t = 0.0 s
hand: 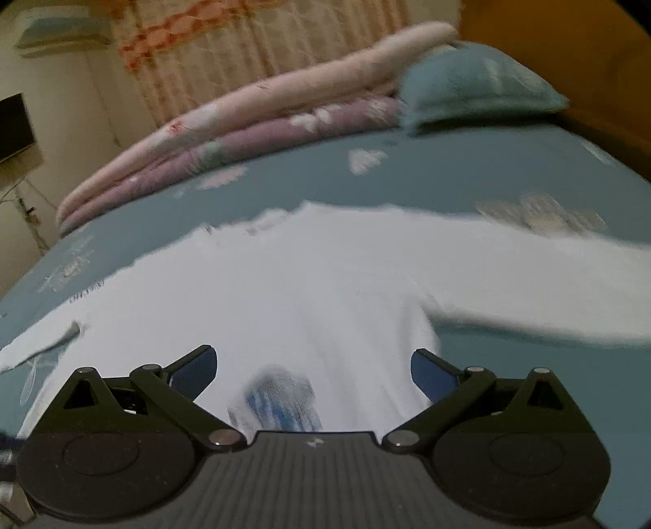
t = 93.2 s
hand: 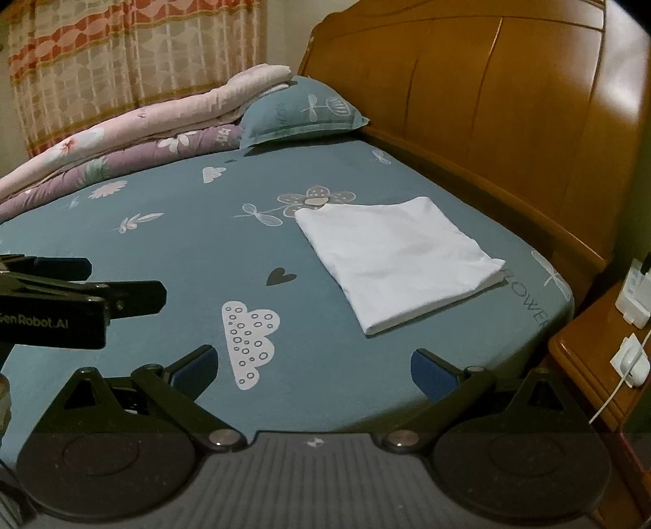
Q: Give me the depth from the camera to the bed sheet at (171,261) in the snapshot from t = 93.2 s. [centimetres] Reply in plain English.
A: It's roughly 45.8 cm from the lens.
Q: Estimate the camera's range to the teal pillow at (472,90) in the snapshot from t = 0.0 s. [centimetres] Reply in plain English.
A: Its depth is about 51.7 cm.
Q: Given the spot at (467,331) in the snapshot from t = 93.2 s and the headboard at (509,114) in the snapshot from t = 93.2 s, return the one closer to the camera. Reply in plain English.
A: The spot at (467,331) in the snapshot from t = 93.2 s is nearer.
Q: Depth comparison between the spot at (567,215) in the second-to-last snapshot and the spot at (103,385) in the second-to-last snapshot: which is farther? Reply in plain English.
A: The farther one is the spot at (567,215) in the second-to-last snapshot.
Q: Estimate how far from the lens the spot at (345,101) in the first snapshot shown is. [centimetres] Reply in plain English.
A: The depth is 73.5 cm.
